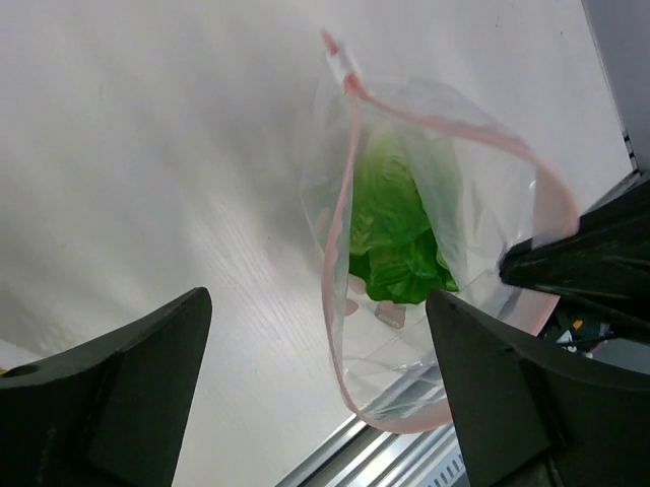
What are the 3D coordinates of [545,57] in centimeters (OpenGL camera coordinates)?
(30.0, 26.0, -53.5)

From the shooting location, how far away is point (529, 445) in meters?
0.078

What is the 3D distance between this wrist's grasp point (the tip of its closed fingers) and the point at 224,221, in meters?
0.237

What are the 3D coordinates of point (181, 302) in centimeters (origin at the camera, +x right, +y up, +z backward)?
(-4.6, -1.7, -12.4)

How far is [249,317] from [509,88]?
43.3 centimetres

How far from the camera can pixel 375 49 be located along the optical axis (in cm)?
42.2

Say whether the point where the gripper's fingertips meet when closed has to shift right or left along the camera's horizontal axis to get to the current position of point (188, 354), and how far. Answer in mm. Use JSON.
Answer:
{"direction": "left", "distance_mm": 41}

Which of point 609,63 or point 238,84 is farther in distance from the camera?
point 609,63

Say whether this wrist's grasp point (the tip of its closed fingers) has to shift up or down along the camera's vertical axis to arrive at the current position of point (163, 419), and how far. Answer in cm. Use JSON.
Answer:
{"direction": "down", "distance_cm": 2.7}

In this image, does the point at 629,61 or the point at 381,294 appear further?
the point at 629,61

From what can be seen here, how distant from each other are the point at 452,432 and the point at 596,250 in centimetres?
41.5

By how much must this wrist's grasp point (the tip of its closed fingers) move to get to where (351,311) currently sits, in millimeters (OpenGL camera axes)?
(29, -50, -273)

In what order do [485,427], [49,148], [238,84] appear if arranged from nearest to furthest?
[485,427] < [49,148] < [238,84]

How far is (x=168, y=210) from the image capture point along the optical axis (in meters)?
0.344

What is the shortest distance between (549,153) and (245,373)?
49.2 cm

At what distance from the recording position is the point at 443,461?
487mm

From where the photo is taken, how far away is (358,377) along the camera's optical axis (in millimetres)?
430

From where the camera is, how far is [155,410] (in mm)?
100

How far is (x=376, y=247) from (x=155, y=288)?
0.639 feet

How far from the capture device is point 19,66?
0.295 meters

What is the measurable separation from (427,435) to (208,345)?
28.9 centimetres

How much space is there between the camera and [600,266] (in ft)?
0.509

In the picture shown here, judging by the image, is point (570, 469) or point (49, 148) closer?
point (570, 469)

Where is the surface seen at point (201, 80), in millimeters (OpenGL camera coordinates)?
(-111, 148, -350)

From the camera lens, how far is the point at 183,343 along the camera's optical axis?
0.118 metres

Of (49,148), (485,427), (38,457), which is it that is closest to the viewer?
(38,457)

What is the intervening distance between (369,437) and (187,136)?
36.6 centimetres
